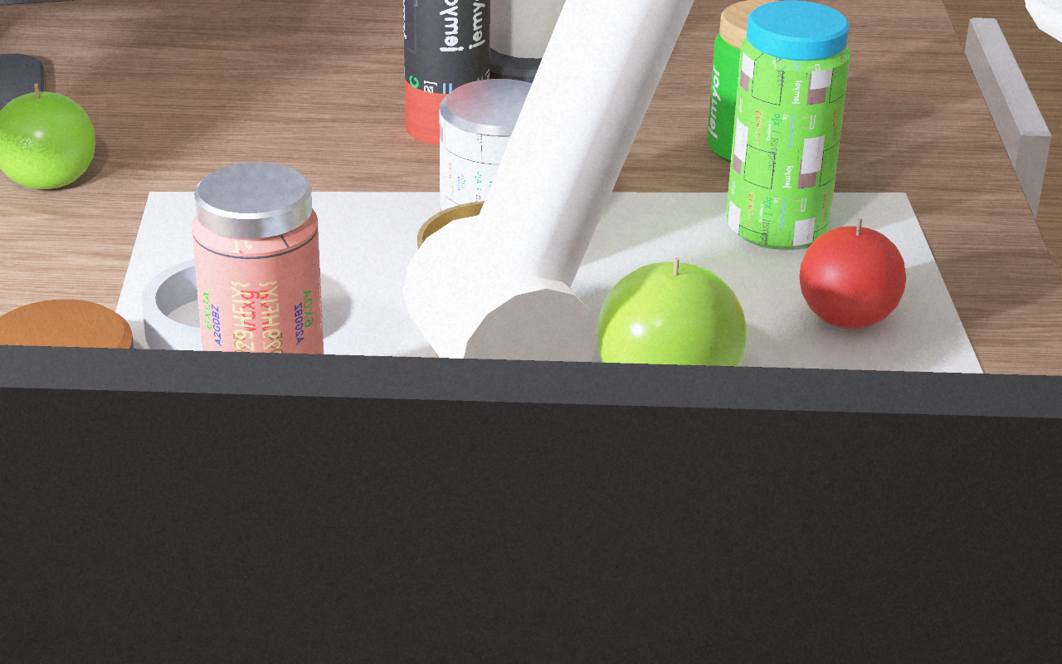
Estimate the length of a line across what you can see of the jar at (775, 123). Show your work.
Physical span ~ 6.6 cm
Endpoints: (734, 119), (841, 130)
Span in pixels = sqrt((841 - 734)**2 + (130 - 119)**2) = 108 px
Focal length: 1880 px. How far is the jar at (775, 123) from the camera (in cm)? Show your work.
Depth = focal length * physical span / span in pixels = 1880 * 6.6 / 108 = 114.9 cm
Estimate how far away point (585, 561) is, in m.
0.516
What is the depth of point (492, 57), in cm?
137.2
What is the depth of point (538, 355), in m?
0.827
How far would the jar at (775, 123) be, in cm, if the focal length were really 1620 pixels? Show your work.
Depth = focal length * physical span / span in pixels = 1620 * 6.6 / 108 = 99.0 cm
